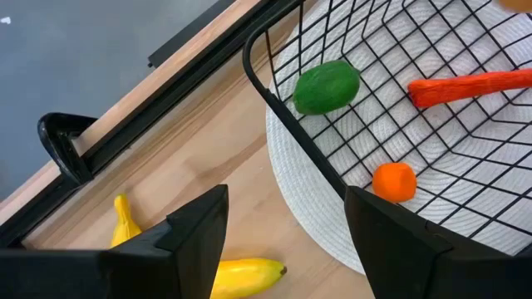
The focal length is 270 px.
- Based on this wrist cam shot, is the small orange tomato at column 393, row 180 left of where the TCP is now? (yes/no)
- No
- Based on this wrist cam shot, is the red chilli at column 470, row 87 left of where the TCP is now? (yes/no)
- No
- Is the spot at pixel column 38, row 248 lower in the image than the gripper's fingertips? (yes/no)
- Yes
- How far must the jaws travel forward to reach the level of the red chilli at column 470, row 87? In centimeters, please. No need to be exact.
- ~17 cm
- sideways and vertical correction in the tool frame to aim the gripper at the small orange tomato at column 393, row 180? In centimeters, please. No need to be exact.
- Right: 11 cm, down: 6 cm
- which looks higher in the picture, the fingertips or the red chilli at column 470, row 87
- The red chilli at column 470, row 87
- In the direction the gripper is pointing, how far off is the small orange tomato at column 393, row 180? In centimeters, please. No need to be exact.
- ~14 cm
